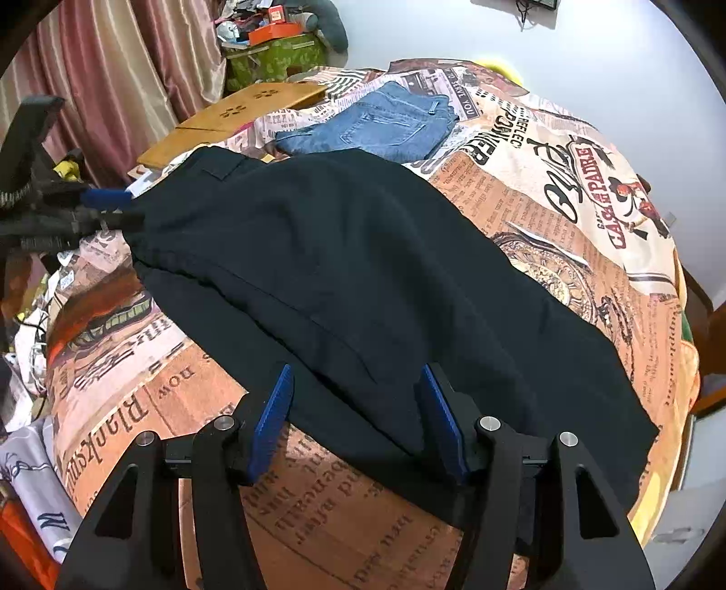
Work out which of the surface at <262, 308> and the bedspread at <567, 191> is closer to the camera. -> surface at <262, 308>
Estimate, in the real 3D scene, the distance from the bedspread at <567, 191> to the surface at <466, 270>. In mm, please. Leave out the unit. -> 269
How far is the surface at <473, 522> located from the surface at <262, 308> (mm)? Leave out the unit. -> 139
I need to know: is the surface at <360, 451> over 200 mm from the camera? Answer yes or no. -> no
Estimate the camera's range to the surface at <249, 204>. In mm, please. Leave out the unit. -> 219
